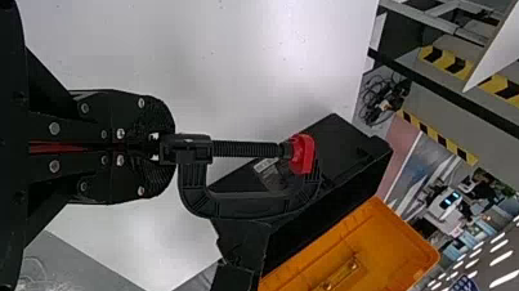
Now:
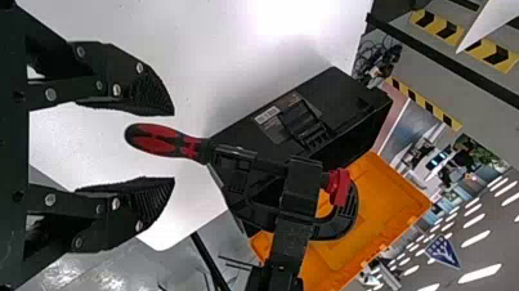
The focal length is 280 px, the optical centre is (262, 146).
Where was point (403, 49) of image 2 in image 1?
[412, 84]
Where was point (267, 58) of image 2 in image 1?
[264, 110]
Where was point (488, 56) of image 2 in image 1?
[500, 90]
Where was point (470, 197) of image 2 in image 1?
[495, 232]
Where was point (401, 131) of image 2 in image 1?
[415, 163]
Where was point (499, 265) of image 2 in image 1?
out of view
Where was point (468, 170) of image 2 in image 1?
[490, 203]
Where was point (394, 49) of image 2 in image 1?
[404, 83]
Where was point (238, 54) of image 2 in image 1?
[235, 109]
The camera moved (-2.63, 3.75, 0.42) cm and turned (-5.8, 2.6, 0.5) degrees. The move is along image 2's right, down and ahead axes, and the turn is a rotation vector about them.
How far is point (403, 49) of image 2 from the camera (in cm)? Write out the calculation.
In image 1: (412, 84)
Lens distortion: small
With the camera's turn undone = (412, 84) rotated by (5.8, -2.6, -0.5) degrees = (399, 54)
Parallax in y = 54 - 49 = 5 px, too small to triangulate
Depth by eye: about 242.9 cm
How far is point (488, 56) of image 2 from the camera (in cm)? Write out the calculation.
In image 1: (500, 90)
Lens distortion: small
With the camera's turn undone = (500, 90) rotated by (5.8, -2.6, -0.5) degrees = (484, 60)
Parallax in x = 484 - 488 = -4 px, too small to triangulate
Depth by eye: about 190.1 cm
